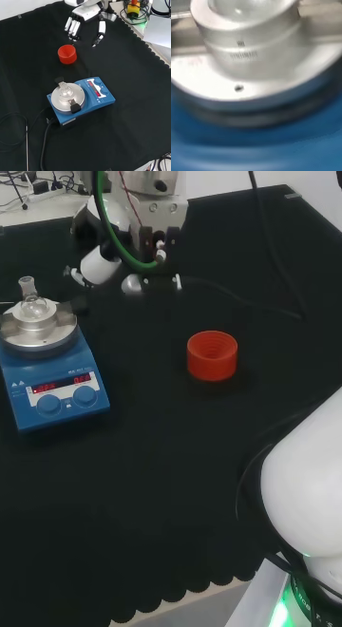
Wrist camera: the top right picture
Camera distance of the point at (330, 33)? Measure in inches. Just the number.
13.1

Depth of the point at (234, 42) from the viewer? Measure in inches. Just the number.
12.9

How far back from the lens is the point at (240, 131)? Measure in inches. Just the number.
13.4

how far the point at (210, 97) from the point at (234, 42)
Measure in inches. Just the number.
1.5

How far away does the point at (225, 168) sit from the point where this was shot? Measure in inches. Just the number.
12.9

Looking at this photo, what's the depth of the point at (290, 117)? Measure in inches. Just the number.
13.1

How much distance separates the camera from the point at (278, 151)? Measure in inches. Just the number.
12.8

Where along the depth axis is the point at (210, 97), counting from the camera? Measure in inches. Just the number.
12.7

